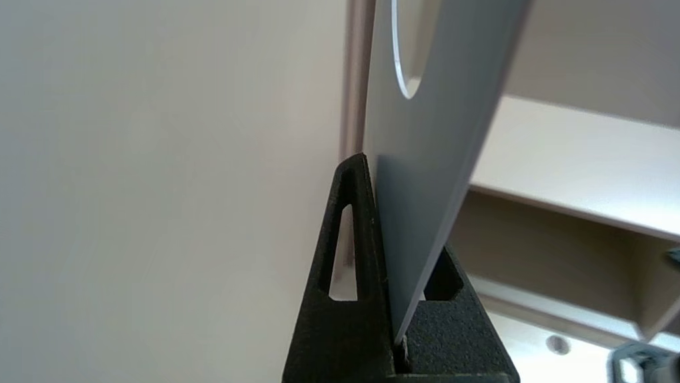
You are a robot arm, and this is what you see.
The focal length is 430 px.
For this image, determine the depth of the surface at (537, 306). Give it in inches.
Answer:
44.7
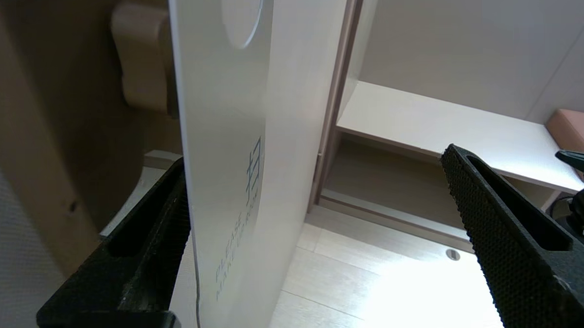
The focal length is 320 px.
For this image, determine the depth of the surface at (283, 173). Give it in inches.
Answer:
24.3
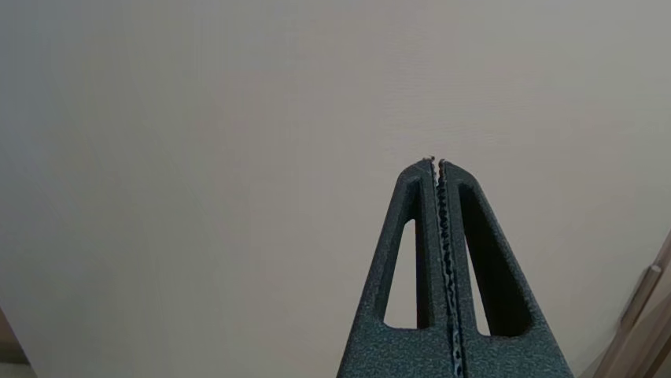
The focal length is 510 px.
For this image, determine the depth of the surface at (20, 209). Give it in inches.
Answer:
26.3
